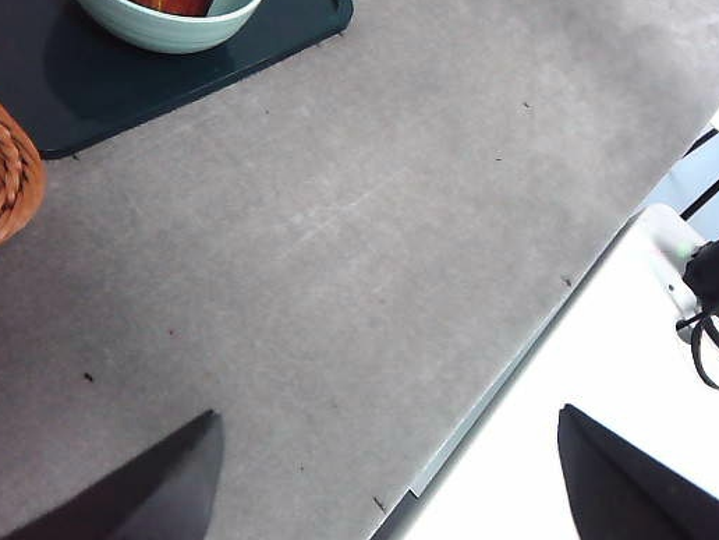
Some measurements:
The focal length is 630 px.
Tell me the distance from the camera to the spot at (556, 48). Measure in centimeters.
57.4
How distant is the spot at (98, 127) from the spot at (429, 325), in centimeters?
22.2
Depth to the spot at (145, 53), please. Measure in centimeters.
39.3
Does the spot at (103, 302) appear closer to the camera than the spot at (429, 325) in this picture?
Yes.
